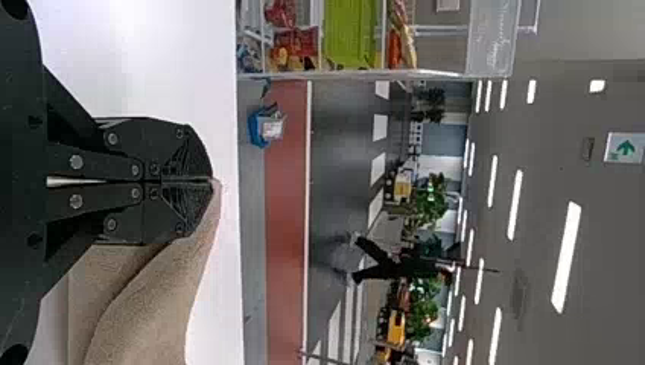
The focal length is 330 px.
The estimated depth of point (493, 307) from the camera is 6.700 metres.
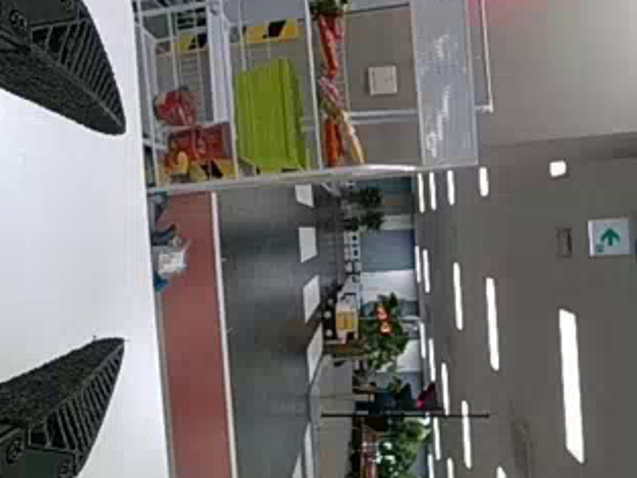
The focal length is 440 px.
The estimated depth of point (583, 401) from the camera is 3.706 metres.
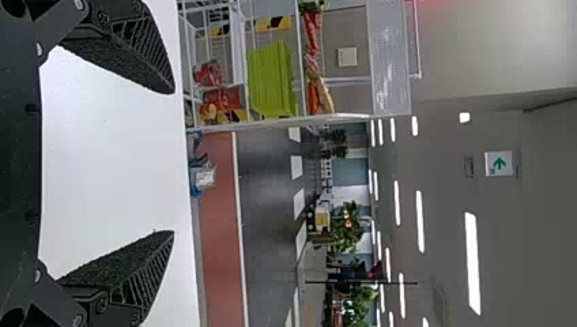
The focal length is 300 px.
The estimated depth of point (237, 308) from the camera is 2.902 metres.
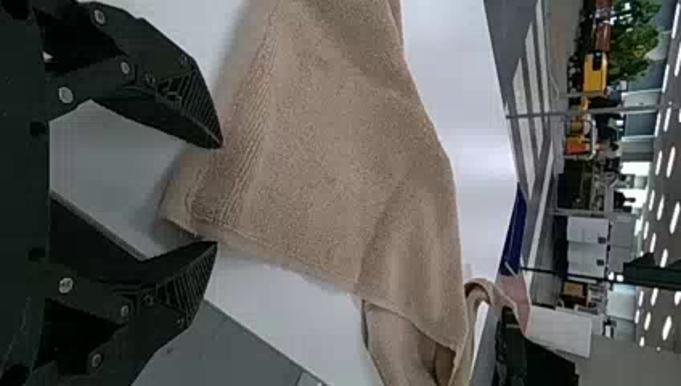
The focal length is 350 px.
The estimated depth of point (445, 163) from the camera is 0.334 metres.
